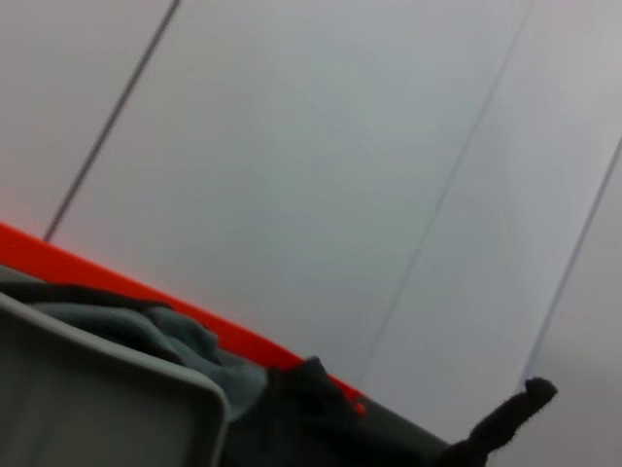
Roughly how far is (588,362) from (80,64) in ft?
2.600

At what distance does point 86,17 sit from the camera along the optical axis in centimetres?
42.6

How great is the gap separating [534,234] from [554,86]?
19.7 cm

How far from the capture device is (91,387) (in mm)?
158

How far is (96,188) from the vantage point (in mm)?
439

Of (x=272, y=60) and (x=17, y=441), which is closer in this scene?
(x=17, y=441)

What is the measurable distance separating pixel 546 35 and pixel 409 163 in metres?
0.273

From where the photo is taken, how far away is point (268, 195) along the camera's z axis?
0.529 m

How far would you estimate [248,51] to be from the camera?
0.491 meters

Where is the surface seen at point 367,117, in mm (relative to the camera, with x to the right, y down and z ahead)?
(62, -117, 581)

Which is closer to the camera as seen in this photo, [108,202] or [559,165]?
[108,202]

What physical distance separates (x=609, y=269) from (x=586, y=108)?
243 millimetres

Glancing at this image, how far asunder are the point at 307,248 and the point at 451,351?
0.289 meters

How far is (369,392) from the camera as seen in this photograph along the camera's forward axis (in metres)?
0.667

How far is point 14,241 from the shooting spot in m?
0.425

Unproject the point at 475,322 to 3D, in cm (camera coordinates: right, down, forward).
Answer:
(22.2, 11.2, 77.0)

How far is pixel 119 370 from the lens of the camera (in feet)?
0.531

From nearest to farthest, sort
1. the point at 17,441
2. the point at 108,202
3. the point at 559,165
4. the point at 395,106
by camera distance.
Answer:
1. the point at 17,441
2. the point at 108,202
3. the point at 395,106
4. the point at 559,165

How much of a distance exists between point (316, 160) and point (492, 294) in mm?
358

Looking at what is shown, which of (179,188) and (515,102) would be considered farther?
(515,102)

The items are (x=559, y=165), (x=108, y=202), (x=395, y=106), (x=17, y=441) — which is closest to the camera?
(x=17, y=441)

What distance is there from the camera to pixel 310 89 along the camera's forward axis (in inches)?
21.00

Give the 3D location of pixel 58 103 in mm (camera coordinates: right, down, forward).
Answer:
(-175, -94, 425)
